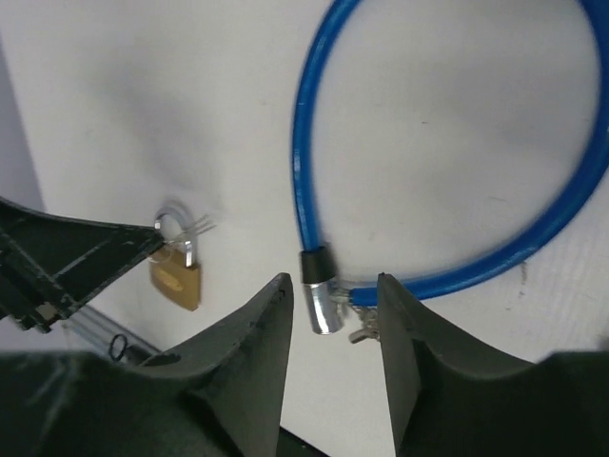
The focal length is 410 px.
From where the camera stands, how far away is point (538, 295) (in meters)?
0.212

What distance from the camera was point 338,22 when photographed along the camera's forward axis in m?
0.232

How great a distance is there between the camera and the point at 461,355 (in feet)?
0.238

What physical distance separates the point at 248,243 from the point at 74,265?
0.417ft

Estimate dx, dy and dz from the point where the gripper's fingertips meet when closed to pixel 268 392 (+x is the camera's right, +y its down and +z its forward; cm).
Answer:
(-2.0, 2.0, -5.1)

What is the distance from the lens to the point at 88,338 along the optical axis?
659 millimetres

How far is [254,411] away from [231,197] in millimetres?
277

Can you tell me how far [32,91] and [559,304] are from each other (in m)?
0.587

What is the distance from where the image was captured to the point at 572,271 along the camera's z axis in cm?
19.7

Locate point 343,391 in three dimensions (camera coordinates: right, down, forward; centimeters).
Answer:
(3.2, 13.6, 33.7)

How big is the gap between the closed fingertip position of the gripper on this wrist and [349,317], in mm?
163

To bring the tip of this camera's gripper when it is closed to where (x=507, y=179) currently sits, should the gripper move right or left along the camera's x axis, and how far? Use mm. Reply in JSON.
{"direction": "right", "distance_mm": 94}

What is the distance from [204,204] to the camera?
37.3 cm

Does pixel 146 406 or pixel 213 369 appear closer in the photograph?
pixel 146 406

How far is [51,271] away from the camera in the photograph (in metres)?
0.263

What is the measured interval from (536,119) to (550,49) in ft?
0.101

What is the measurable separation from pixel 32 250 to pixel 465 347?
0.264 metres

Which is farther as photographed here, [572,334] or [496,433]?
[572,334]

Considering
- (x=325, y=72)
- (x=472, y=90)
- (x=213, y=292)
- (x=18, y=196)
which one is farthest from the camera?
(x=18, y=196)

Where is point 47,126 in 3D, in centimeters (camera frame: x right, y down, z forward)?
(-30.8, -12.3, 51.9)

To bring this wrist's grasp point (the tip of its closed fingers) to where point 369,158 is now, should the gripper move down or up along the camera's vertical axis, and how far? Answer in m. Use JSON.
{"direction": "up", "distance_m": 0.062}

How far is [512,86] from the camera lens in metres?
0.190

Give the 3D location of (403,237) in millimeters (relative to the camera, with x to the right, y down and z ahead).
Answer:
(63, 6, 254)

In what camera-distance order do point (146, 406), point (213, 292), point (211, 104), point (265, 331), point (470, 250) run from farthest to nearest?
point (213, 292) → point (211, 104) → point (470, 250) → point (265, 331) → point (146, 406)

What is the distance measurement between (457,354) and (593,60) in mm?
165

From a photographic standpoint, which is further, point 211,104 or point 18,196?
point 18,196

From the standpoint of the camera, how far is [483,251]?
224mm
